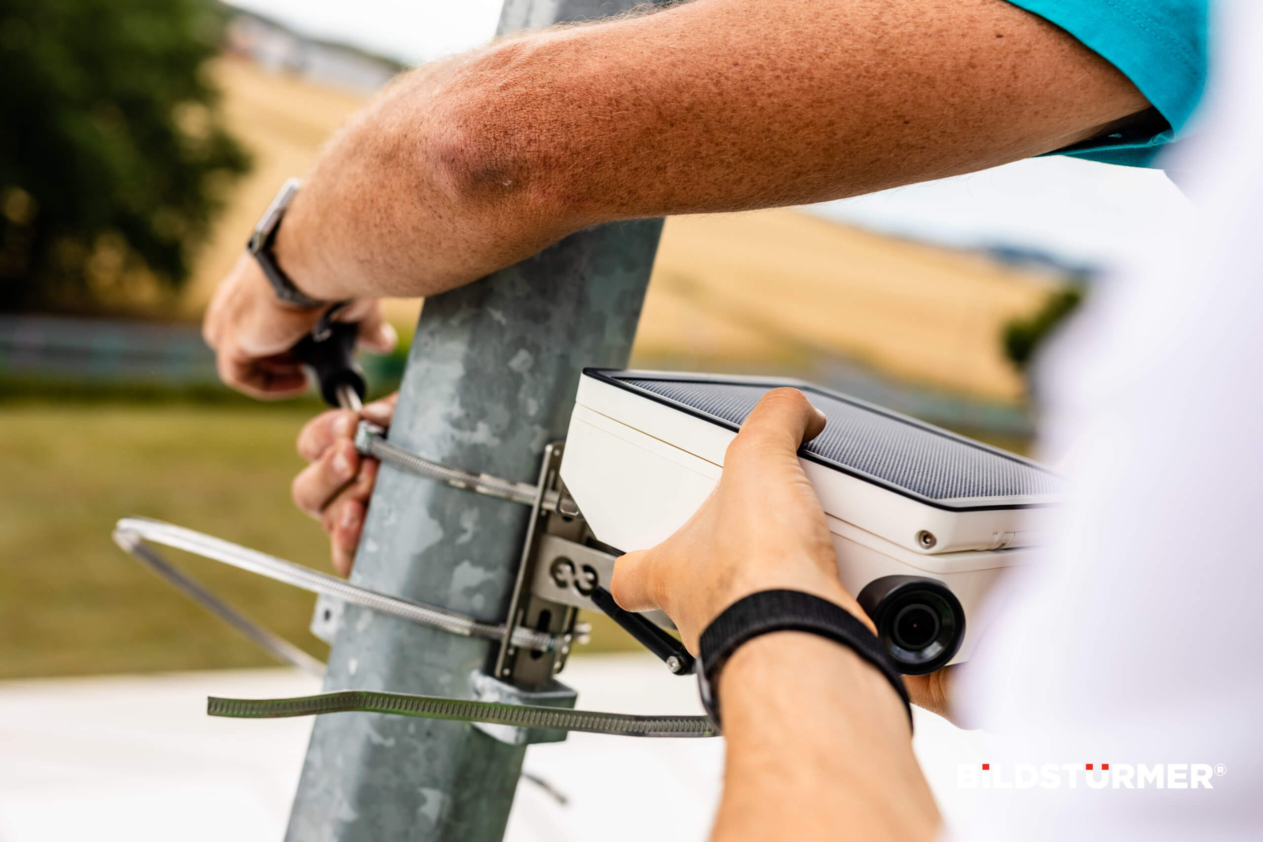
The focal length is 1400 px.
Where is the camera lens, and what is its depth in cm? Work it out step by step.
Pixel: (914, 621)
Edges: (873, 579), (951, 658)
Apparent span = √((951 − 873)² + (658 − 579)²) = 111 px
True span ≈ 4.5 cm
Depth = focal length × true span ÷ apparent span = 1400 × 4.5 ÷ 111 = 56.8 cm
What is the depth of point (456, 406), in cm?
72.2
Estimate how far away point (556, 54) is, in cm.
58.5
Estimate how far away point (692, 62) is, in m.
0.56
